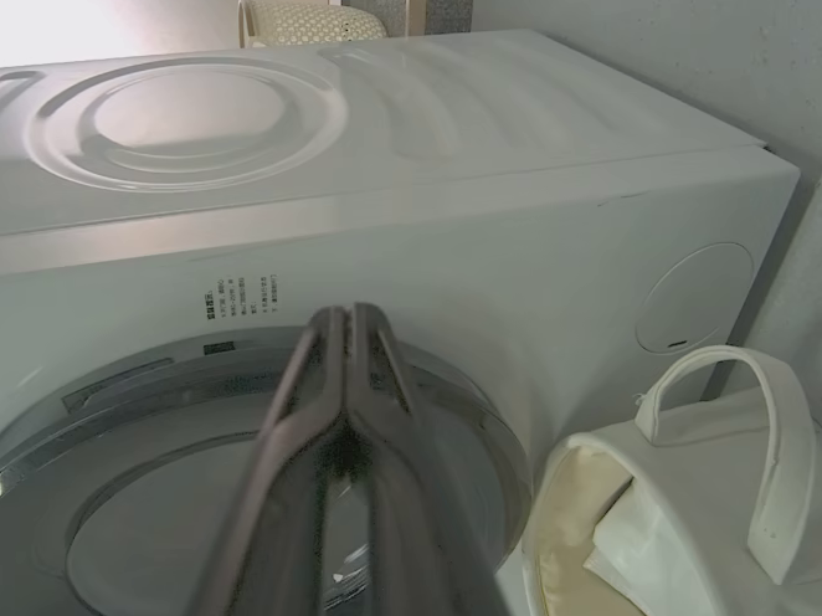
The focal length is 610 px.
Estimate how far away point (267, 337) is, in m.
0.41
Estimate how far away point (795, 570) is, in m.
0.36
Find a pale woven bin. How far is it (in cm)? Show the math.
Position in the image: (272, 21)
Opposite edges: (239, 22), (380, 22)
Apparent span = 380 − 239 = 141 px
True span ≈ 24.4 cm
Depth = focal length × true span ÷ apparent span = 610 × 24.4 ÷ 141 = 105.6 cm
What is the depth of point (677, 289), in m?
0.50
